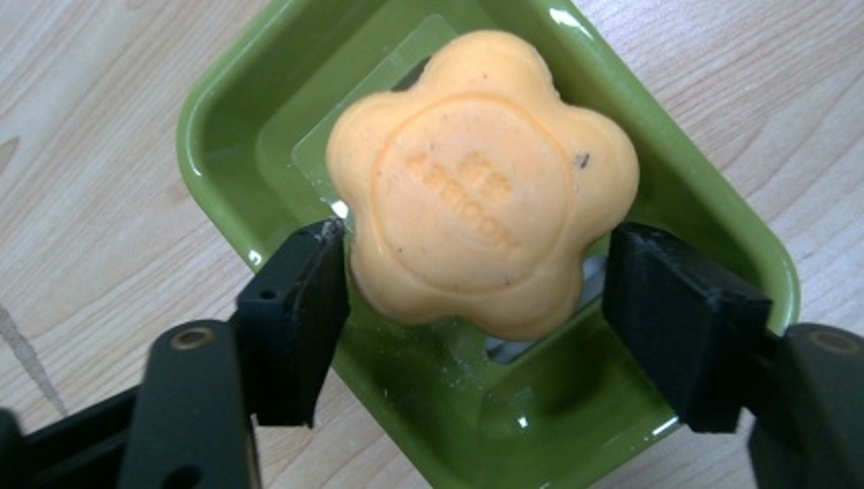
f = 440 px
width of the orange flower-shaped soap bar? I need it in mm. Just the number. 48
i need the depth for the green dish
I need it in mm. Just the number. 117
